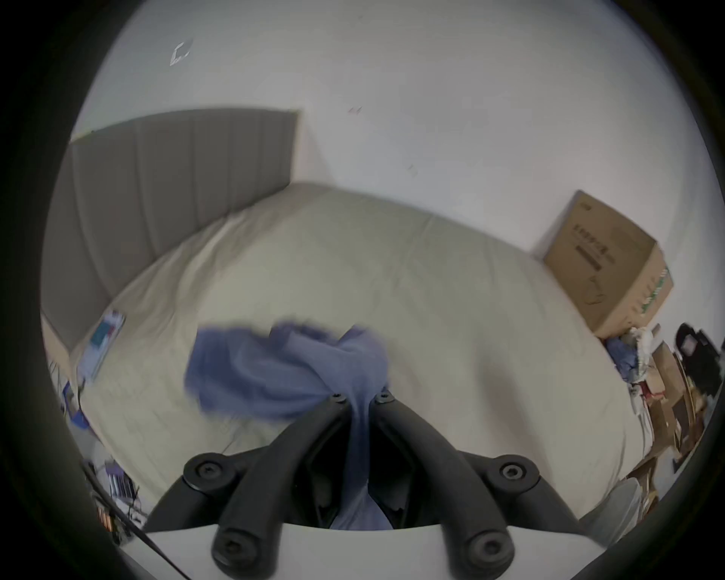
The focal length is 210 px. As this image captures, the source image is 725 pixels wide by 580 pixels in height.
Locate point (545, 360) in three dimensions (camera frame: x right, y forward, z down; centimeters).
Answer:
(44.2, 37.8, 16.9)

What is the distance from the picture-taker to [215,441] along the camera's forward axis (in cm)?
17.3

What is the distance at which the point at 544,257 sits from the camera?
3.214ft

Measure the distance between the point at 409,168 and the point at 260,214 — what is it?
0.711 meters

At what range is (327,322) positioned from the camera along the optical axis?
355mm

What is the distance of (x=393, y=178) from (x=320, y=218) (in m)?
0.515

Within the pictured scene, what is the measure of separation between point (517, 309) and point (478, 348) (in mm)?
257

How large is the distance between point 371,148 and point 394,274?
74.0cm

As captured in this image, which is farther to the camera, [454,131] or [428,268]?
[454,131]

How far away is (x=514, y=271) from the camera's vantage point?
0.703 metres

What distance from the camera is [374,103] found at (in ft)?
2.393

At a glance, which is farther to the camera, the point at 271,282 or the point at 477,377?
the point at 271,282

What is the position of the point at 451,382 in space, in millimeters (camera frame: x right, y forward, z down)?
(143, 309, 150)

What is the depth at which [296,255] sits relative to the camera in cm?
47.9

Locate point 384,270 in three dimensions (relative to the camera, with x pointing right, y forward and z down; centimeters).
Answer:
(5.1, 50.3, -4.8)

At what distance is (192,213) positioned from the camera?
17.43 inches

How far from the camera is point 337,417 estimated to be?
0.251 feet

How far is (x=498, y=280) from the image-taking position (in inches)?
23.82

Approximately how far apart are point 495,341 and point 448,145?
883 mm

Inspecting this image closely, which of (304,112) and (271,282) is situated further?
(304,112)

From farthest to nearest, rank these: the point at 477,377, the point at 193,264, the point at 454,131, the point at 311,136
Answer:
the point at 311,136 → the point at 454,131 → the point at 193,264 → the point at 477,377

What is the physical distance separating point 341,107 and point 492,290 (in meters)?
1.003

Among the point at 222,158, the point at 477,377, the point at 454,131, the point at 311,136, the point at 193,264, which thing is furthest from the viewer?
the point at 311,136
